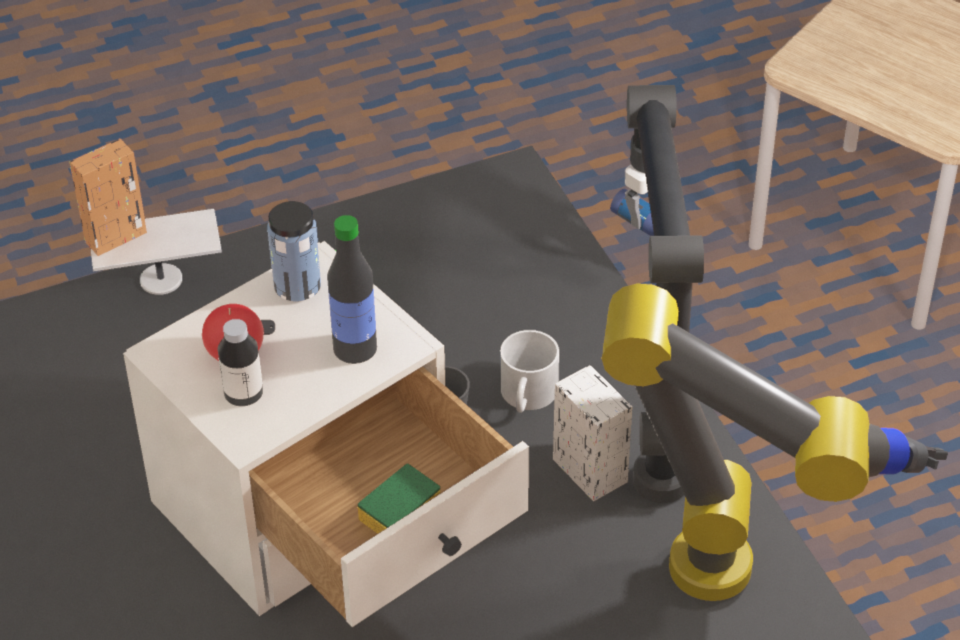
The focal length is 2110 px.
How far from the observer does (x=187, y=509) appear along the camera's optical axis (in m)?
2.97

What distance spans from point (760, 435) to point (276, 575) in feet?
2.34

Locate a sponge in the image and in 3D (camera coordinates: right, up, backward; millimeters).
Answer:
(396, 498), at (-112, -239, -2828)

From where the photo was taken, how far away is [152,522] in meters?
3.06

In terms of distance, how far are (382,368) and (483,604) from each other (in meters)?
0.38

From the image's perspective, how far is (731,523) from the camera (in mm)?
2838

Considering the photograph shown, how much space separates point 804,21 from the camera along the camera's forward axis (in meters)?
4.87

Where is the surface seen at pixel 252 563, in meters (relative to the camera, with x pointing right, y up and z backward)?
(-0.308, -0.329, -2.859)

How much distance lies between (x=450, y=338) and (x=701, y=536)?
625 mm

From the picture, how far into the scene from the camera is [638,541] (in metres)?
3.03

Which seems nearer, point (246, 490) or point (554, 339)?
point (246, 490)

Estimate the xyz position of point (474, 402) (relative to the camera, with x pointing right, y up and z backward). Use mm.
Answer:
(-8, -126, -3219)

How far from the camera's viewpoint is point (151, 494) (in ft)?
10.08

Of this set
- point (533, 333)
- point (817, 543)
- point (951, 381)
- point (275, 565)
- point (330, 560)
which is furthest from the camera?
point (951, 381)

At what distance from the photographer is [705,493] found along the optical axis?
282.5cm

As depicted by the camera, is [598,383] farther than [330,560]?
Yes

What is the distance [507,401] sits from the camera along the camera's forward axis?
3.22m

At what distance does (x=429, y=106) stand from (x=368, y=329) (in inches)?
75.57
